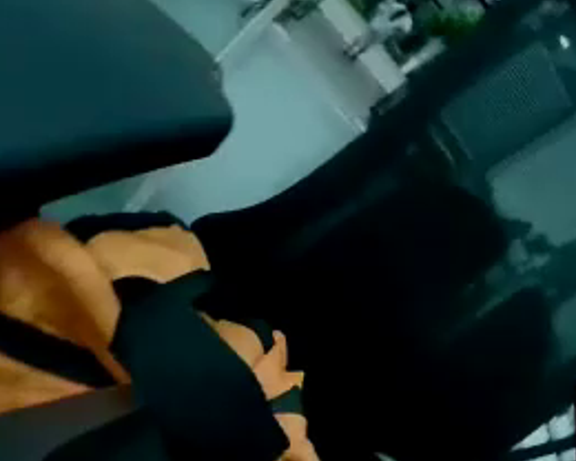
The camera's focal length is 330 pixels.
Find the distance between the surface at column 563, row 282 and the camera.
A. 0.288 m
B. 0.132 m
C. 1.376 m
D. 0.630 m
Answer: A. 0.288 m
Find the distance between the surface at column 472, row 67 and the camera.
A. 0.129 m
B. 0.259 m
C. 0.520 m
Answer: B. 0.259 m
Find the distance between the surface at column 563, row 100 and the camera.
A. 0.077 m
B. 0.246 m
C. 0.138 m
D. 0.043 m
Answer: B. 0.246 m
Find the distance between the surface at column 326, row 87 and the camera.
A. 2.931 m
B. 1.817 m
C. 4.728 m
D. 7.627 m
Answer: A. 2.931 m
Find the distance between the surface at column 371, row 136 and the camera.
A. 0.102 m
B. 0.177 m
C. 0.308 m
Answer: C. 0.308 m
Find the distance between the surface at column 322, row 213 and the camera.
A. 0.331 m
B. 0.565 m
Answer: A. 0.331 m
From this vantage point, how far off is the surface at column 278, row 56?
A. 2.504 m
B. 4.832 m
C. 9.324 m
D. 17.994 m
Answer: A. 2.504 m
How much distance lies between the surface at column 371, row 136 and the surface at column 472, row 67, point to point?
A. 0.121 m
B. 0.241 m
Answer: A. 0.121 m
